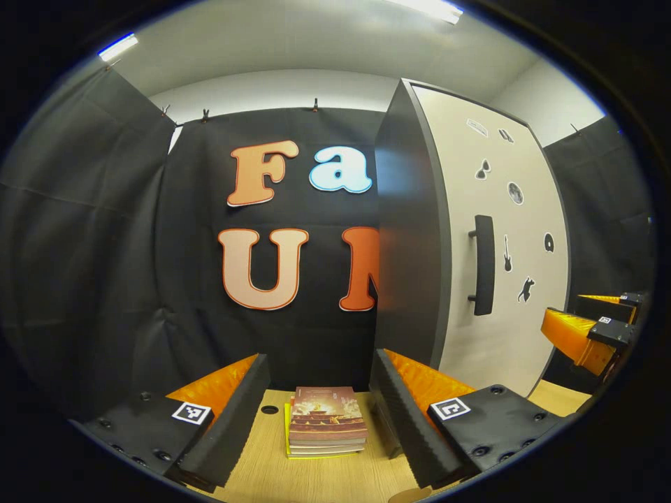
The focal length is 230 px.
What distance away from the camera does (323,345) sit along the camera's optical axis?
70.3 cm

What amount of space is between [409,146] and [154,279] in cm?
88.5

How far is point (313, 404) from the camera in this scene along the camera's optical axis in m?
0.450

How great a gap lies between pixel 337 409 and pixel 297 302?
406mm

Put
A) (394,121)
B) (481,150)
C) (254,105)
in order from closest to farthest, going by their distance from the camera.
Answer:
(481,150) < (394,121) < (254,105)

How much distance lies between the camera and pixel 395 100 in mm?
392

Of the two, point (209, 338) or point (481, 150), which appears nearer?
point (481, 150)

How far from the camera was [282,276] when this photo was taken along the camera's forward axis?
71.5cm

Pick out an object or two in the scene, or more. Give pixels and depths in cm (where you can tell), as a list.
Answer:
- handle (484, 265): 24.6 cm
- wooden table (319, 482)
- cabinet (409, 237): 40.2 cm

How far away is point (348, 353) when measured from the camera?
0.706 m

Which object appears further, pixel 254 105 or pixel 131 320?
pixel 254 105

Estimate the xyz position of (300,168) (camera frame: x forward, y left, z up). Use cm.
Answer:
(77.8, 12.7, 35.7)

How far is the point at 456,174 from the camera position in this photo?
0.961ft

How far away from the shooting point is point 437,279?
289 mm

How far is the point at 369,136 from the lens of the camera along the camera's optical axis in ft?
2.756

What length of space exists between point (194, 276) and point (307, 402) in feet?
2.000

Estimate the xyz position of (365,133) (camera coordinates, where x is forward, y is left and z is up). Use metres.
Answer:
(0.842, -0.143, 0.583)

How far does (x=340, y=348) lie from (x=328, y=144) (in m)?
0.877
